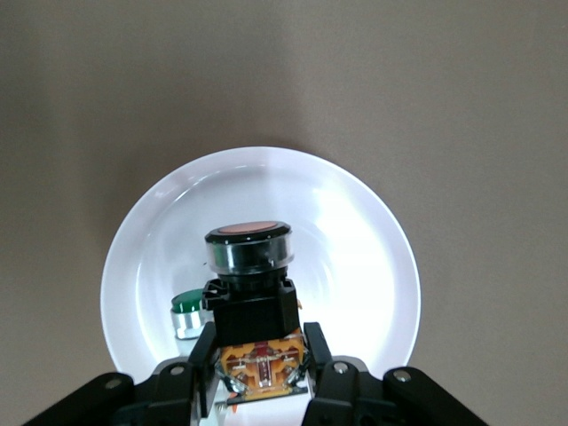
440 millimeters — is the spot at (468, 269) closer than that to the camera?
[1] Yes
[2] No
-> 1
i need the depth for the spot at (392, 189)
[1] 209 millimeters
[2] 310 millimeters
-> 1
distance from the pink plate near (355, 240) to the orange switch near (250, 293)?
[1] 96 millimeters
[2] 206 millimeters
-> 1
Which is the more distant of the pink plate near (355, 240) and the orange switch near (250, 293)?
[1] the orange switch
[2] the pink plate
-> 2
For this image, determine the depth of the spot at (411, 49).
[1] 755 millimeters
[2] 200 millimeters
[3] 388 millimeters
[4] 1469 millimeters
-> 2
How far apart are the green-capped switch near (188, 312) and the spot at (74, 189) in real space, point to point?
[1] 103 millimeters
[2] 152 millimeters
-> 1
